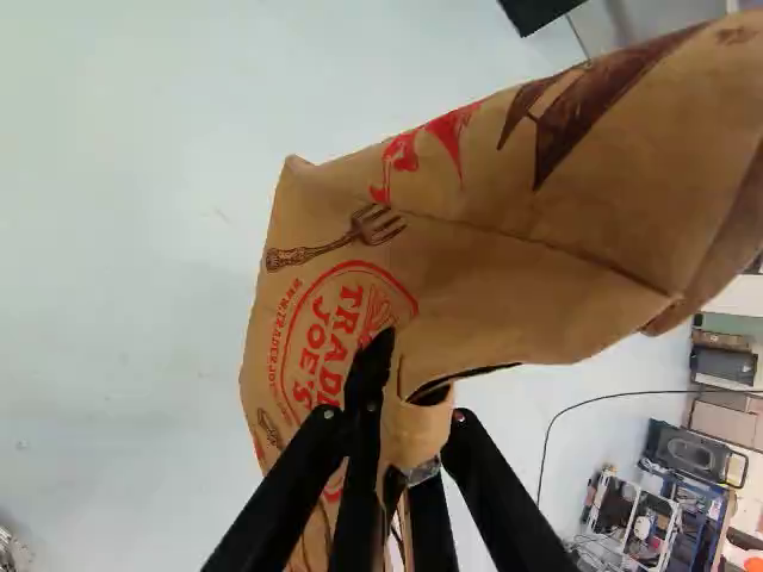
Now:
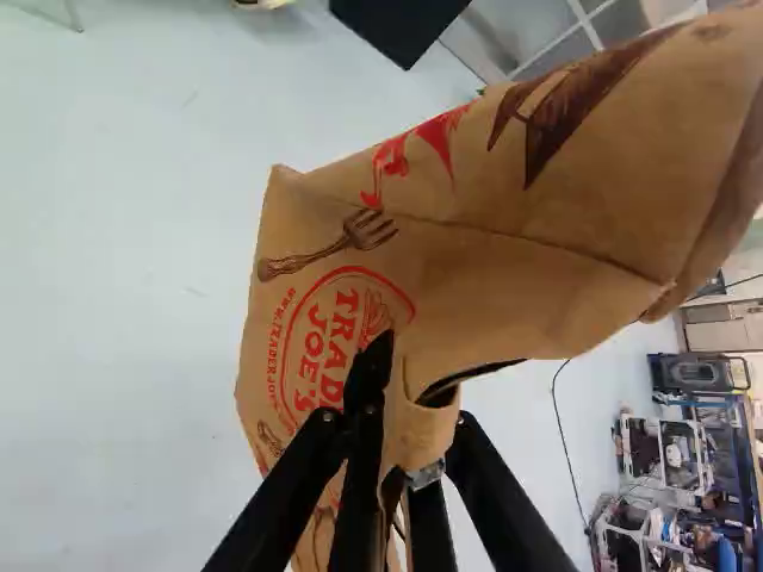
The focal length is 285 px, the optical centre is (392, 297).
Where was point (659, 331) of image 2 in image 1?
[668, 401]
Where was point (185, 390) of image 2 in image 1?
[181, 319]
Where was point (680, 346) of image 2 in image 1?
[683, 420]
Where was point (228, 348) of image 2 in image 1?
[239, 288]
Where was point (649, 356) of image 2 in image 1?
[651, 421]
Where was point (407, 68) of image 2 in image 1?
[524, 35]
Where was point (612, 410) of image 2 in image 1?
[596, 463]
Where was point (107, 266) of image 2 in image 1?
[132, 157]
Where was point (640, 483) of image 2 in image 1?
[597, 539]
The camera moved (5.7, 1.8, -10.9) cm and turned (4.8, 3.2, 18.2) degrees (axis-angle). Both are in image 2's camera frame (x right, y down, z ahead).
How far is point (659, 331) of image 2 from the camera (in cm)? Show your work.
Match in image 1: (668, 401)
Lens distortion: small
With the camera's turn undone = (668, 401) rotated by (-4.8, -3.2, -18.2) degrees = (665, 335)
Shift in x = 665 - 659 = 6 px, too small to triangulate
Estimated depth ≈ 478.1 cm
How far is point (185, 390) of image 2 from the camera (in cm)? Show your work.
Match in image 1: (181, 319)
Lens distortion: small
With the camera's turn undone = (181, 319) rotated by (-4.8, -3.2, -18.2) degrees = (174, 416)
Shift in y = 416 - 390 = 26 px
Pixels from centre = 416 - 297 = 119 px
Depth = (focal length × move down - pixels from centre × move ahead) / shift = (285 × 1.8 - 119 × (-10.9)) / 26 = (513 - (-1297.1)) / 26 = 1810.1 / 26 = 69.6 cm
